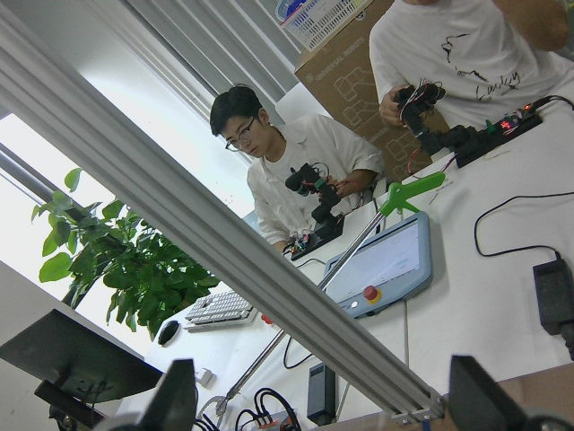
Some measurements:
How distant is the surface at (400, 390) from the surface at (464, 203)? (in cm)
51.9 cm
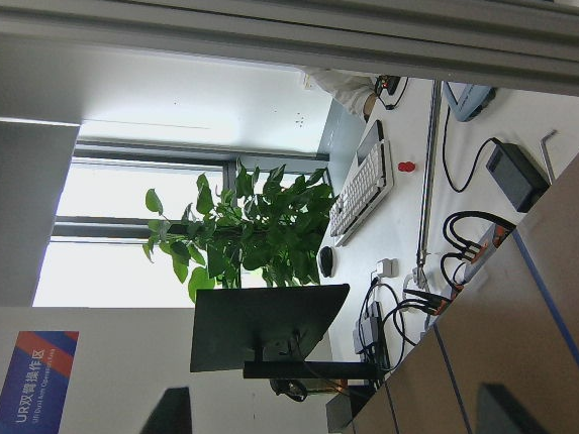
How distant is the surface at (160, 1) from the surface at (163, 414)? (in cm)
25.7 cm
